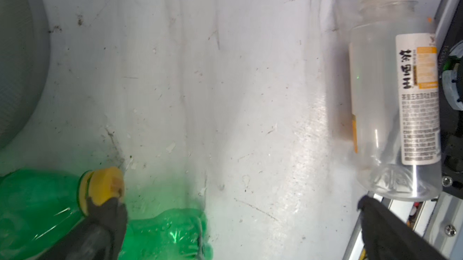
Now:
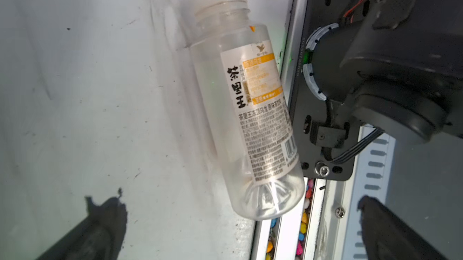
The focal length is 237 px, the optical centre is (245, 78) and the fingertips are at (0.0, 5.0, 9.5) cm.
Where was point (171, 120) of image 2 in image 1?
[308, 92]
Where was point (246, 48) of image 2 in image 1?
[421, 36]
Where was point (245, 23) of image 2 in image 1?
[414, 14]
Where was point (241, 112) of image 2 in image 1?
[405, 93]
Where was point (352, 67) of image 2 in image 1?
out of view
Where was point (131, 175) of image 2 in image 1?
[265, 130]
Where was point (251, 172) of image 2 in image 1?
[402, 150]
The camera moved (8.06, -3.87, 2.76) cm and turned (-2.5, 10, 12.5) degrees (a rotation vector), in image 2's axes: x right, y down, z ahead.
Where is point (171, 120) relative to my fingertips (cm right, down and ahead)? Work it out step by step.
Same point in image 1: (308, 92)
Lens distortion: small
With the camera's turn undone = (308, 92) rotated by (2.5, -10, -12.5) degrees = (266, 72)
Parallax in x = 266 - 171 = 95 px
Pixels from centre = 266 - 245 = 21 px
Depth = (focal length * move right - pixels from centre * move ahead) / parallax = (237 * 8.06 - 21 * 2.76) / 95 = (1910.22 - 57.96) / 95 = 1852.26 / 95 = 19.5 cm
Right of the camera: about -6.0 cm
Down from the camera: about 3.3 cm
Offset = (right, down, depth) - fingertips = (-6.0, 3.3, 19.5) - (0.0, 5.0, 9.5) = (-6.0, -1.7, 10.0) cm
Is that point where the fingertips would close? no
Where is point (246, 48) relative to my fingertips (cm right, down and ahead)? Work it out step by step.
Same point in image 1: (421, 36)
Lens distortion: small
With the camera's turn undone = (421, 36) rotated by (2.5, -10, -12.5) degrees = (353, 0)
Parallax in x = 353 - 246 = 107 px
Pixels from centre = 353 - 245 = 108 px
Depth = (focal length * move right - pixels from centre * move ahead) / parallax = (237 * 8.06 - 108 * 2.76) / 107 = (1910.22 - 298.08) / 107 = 1612.14 / 107 = 15.1 cm
Right of the camera: about 0.1 cm
Down from the camera: about -1.7 cm
Offset = (right, down, depth) - fingertips = (0.1, -1.7, 15.1) - (0.0, 5.0, 9.5) = (0.1, -6.7, 5.6) cm
Is that point where the fingertips would close? no
